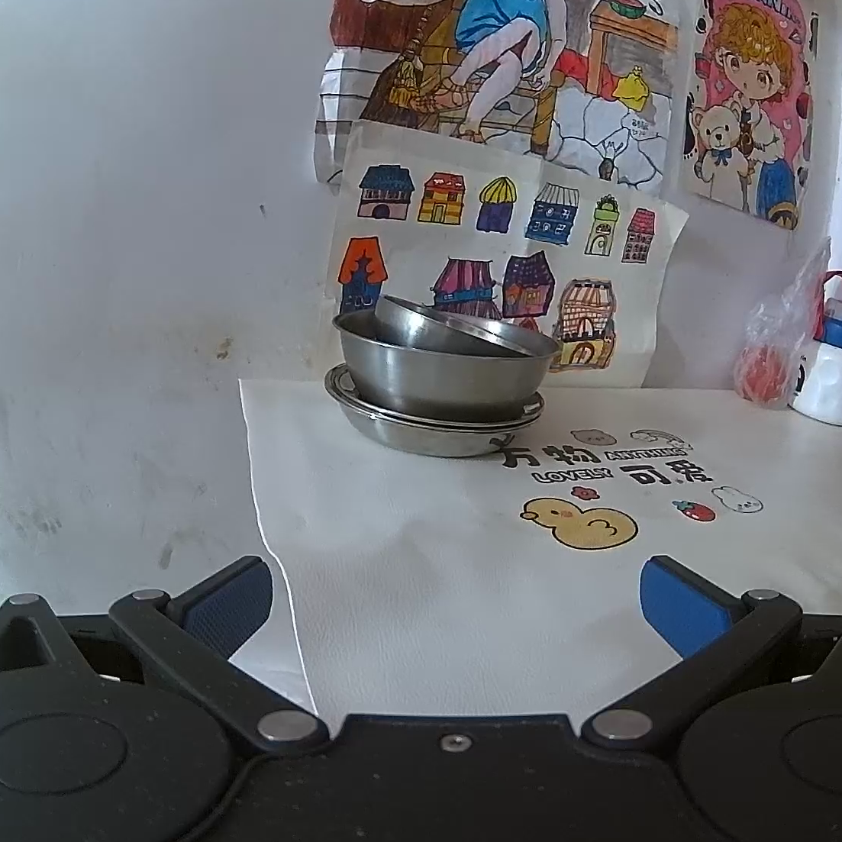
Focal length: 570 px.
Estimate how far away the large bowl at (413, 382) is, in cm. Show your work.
True size: about 13.6 cm
Opposite edges: (343, 354), (537, 387)
Size in the image = sqrt((537 - 343)^2 + (387 - 354)^2) = 197 px
Distance from the camera = focal length * true size / size in the image = 570 * 13.6 / 197 = 39.4 cm
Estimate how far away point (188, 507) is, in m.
0.500
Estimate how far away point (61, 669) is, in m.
0.063
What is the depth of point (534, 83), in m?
0.470
